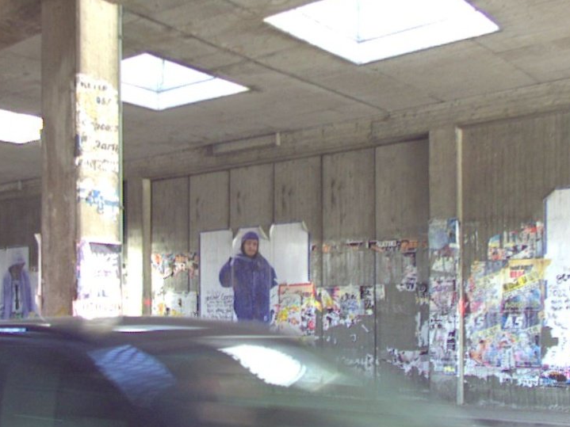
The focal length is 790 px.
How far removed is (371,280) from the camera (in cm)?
1437

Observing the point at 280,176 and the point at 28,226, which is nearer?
the point at 280,176

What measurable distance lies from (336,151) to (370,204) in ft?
3.89

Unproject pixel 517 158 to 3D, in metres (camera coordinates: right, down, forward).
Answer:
(3.60, -0.79, 13.16)

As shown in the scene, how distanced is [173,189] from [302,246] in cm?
355

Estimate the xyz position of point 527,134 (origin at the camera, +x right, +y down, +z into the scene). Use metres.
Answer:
(3.73, -1.16, 13.12)

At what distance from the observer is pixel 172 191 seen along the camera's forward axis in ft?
56.3

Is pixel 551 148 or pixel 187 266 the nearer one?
pixel 551 148

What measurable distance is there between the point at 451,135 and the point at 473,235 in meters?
1.63

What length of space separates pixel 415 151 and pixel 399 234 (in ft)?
4.53

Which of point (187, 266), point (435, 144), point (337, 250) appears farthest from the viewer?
point (187, 266)

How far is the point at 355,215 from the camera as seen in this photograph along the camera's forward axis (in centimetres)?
1467

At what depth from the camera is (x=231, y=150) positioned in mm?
15983

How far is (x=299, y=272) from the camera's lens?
15.2m

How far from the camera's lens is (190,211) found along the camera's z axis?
1686cm

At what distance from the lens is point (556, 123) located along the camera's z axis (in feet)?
42.2

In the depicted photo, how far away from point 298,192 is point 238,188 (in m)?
1.48

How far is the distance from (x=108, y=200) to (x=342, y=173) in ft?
28.0

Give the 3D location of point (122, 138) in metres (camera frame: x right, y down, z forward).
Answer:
(-1.45, -0.65, 7.04)

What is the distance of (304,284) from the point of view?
15146 millimetres

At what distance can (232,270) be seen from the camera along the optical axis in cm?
1610

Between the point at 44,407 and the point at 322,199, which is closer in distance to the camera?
the point at 44,407

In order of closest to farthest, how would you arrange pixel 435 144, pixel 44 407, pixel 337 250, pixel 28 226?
pixel 44 407, pixel 435 144, pixel 337 250, pixel 28 226
